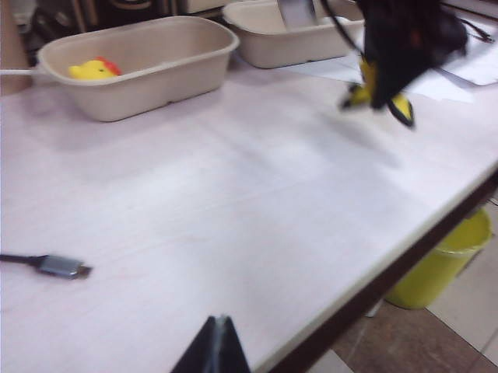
1. In camera terms, does the TCP go up or down to point at the yellow duck?
up
2. Looking at the gripper, is the yellow duck off to its left or its right?
left
3. what's the forward distance to the yellow duck from the fingertips along the approach axis
Use m.
roughly 0.26 metres
